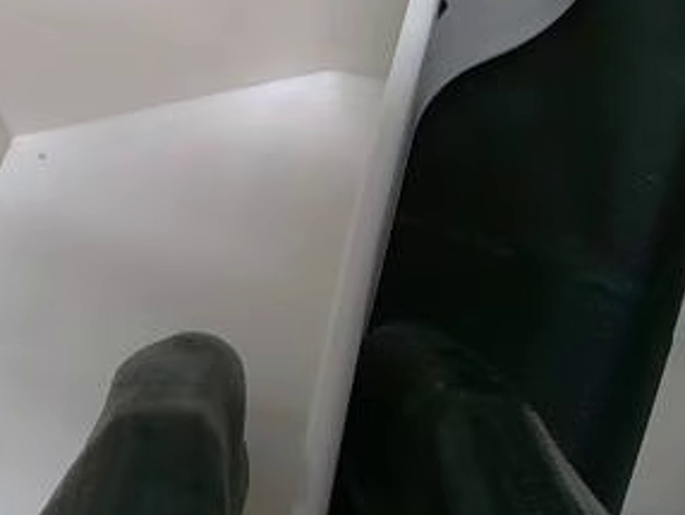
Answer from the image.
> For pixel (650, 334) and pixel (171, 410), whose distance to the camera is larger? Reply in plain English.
Given pixel (650, 334) and pixel (171, 410), the farther one from the lens is pixel (650, 334).
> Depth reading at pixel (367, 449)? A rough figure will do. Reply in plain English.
The camera is separated from pixel (367, 449) by 9 cm.
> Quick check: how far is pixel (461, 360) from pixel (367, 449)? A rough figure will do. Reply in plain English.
Measured in 3D, the distance from pixel (461, 360) to pixel (367, 449) is 1 cm.
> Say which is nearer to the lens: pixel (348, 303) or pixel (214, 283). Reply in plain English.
Between pixel (348, 303) and pixel (214, 283), the one closer to the camera is pixel (348, 303).
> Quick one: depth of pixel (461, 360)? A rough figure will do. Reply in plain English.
In camera coordinates, pixel (461, 360) has a depth of 9 cm.
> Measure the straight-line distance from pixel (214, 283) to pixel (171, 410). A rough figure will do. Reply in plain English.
Going straight from pixel (214, 283) to pixel (171, 410) covers 7 cm.
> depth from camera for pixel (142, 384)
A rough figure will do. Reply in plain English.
In camera coordinates, pixel (142, 384) has a depth of 8 cm.
